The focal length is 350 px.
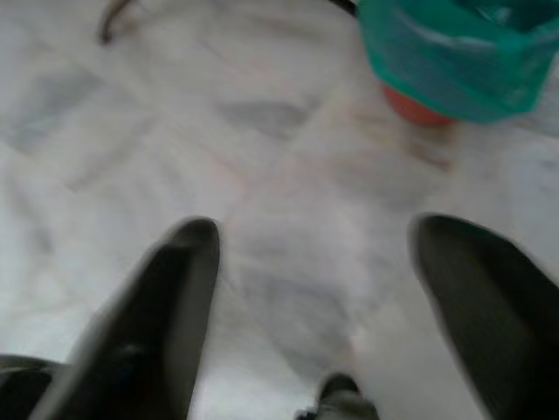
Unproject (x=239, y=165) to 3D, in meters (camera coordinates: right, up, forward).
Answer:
(-0.084, 0.083, 0.732)

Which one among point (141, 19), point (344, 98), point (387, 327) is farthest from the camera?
point (141, 19)

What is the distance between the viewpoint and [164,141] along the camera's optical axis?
78.0cm

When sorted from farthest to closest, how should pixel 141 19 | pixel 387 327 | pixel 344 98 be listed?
pixel 141 19 > pixel 344 98 > pixel 387 327

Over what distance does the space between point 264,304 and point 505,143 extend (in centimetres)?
59.3

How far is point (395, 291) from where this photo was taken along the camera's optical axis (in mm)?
614

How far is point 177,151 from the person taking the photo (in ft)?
2.53

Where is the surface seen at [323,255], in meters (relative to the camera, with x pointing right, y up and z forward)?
(0.080, -0.092, 0.647)

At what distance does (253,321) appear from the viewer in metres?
0.63

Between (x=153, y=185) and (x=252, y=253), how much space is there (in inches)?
10.93

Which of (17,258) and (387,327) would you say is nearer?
(387,327)

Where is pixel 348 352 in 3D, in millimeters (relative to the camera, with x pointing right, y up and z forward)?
(117, -248, 596)

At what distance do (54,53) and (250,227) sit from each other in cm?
68.7

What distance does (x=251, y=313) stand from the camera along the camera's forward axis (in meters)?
0.64

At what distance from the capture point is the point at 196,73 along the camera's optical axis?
80.4 centimetres

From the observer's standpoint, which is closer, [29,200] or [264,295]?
[264,295]

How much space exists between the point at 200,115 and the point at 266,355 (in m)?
0.51

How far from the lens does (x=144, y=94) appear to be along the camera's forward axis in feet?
2.66

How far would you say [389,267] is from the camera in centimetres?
62.8

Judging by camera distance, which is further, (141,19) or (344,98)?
(141,19)

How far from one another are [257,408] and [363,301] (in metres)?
0.26

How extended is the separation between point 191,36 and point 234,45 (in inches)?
4.34

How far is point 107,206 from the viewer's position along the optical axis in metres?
0.77
